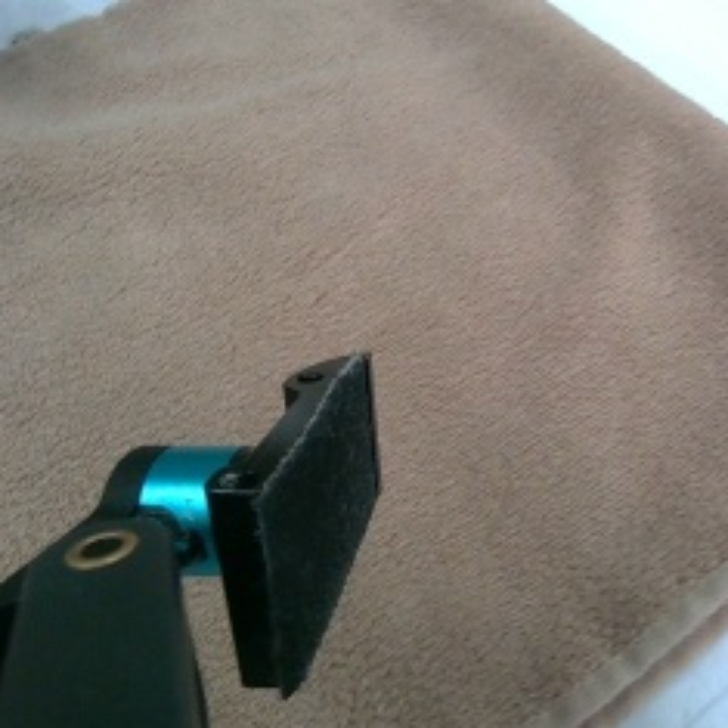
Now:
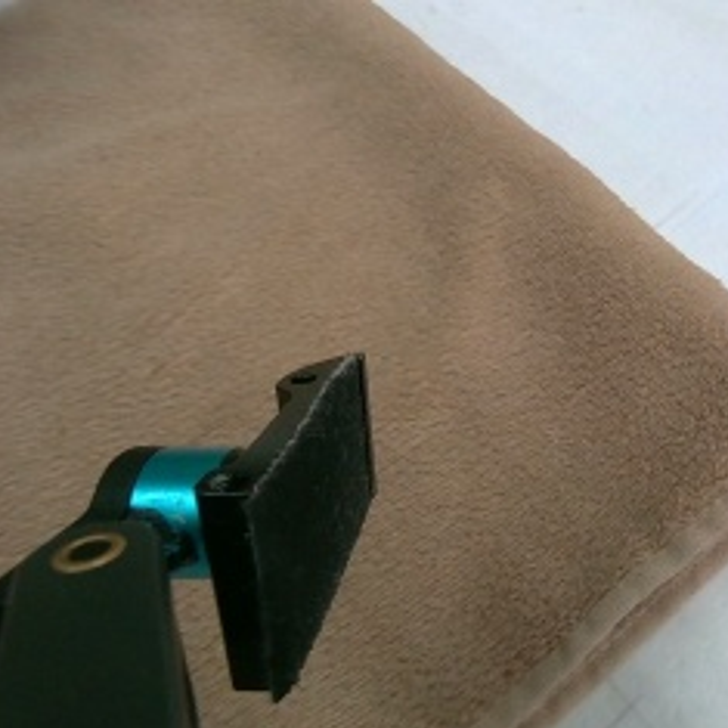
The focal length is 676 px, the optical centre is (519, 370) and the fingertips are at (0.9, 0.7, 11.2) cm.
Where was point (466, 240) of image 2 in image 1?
[613, 190]
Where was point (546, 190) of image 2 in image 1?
[694, 145]
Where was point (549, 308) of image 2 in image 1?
[699, 254]
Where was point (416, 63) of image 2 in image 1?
[561, 30]
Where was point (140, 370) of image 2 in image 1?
[304, 297]
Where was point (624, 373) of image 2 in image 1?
out of view
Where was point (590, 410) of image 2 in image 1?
out of view
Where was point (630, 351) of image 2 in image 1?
out of view
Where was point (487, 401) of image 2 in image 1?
[642, 336]
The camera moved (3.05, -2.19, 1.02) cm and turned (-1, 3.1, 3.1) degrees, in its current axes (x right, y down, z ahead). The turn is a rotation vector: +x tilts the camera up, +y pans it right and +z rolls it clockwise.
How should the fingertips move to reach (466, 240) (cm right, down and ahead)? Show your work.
In image 1: (613, 190)
Lens distortion: small
Without the rotation = (613, 190) rotated by (1, -3.1, -3.1) degrees = (566, 175)
Parallax in x = 566 - 466 = 100 px
Pixels from centre = 566 - 519 = 47 px
Depth = (focal length * move right - pixels from centre * move ahead) / parallax = (676 * 3.05 - 47 * 1.02) / 100 = (2061.8 - 47.94) / 100 = 2013.86 / 100 = 20.1 cm
Right of the camera = (x - centre x) * depth / focal length = (466 - 519) * 20.1 / 676 = -1.6 cm
Down from the camera = (y - centre y) * depth / focal length = (240 - 370) * 20.1 / 676 = -3.9 cm
From the fingertips = (right, down, depth) - fingertips = (-1.6, -3.9, 20.1) - (0.9, 0.7, 11.2) = (-2.5, -4.6, 8.9) cm
Between the fingers? no
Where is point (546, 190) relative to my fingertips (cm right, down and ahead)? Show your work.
In image 1: (694, 145)
Lens distortion: small
Without the rotation = (694, 145) rotated by (1, -3.1, -3.1) degrees = (644, 126)
Parallax in x = 644 - 546 = 98 px
Pixels from centre = 644 - 519 = 125 px
Depth = (focal length * move right - pixels from centre * move ahead) / parallax = (676 * 3.05 - 125 * 1.02) / 98 = (2061.8 - 127.5) / 98 = 1934.3 / 98 = 19.7 cm
Right of the camera = (x - centre x) * depth / focal length = (546 - 519) * 19.7 / 676 = 0.8 cm
Down from the camera = (y - centre y) * depth / focal length = (190 - 370) * 19.7 / 676 = -5.2 cm
From the fingertips = (right, down, depth) - fingertips = (0.8, -5.2, 19.7) - (0.9, 0.7, 11.2) = (-0.1, -5.9, 8.5) cm
Between the fingers? no
